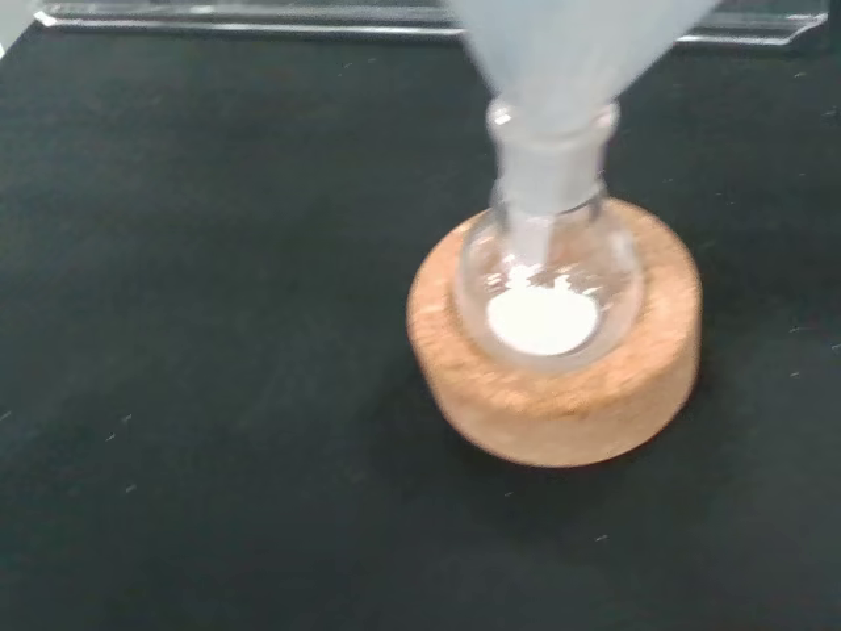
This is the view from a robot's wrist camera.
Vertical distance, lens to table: 203 millimetres.
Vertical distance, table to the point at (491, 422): 21 millimetres.
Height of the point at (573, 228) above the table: 58 millimetres.
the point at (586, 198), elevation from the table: 68 millimetres.
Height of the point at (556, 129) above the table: 93 millimetres.
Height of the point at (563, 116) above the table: 98 millimetres.
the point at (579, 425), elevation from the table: 23 millimetres.
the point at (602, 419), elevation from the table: 23 millimetres.
